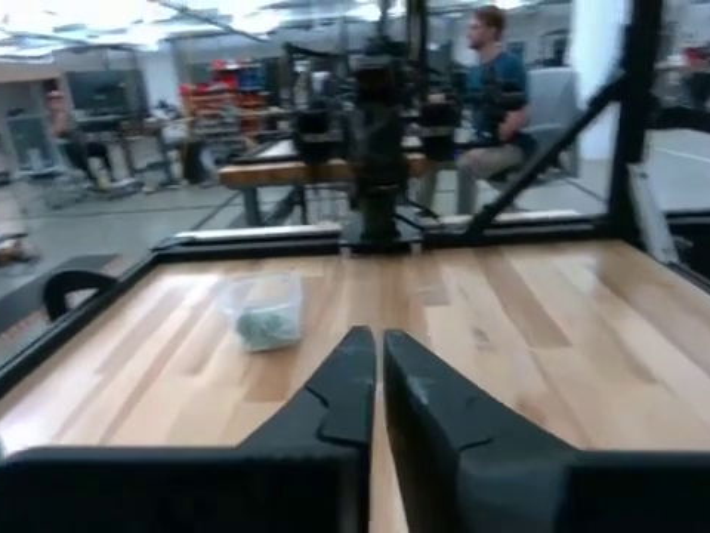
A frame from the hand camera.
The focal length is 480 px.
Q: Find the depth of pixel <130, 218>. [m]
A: ~4.214m
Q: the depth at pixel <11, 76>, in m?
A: ~4.318m
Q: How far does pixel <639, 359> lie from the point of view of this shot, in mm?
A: ~433mm
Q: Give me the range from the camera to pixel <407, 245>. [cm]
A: ~74.4cm
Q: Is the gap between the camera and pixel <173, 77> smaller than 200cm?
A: no
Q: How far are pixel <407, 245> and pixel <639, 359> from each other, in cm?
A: ~37.5cm
